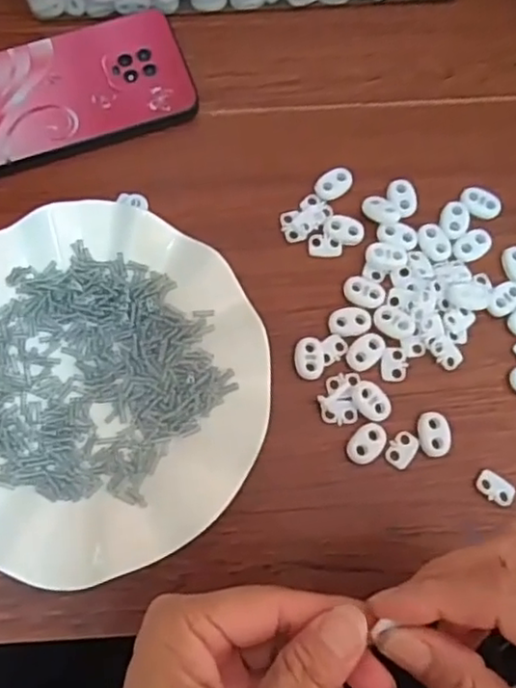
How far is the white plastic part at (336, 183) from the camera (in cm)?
36.5
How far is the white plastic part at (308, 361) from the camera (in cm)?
33.7
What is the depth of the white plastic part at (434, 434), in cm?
32.7
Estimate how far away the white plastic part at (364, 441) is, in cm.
32.6
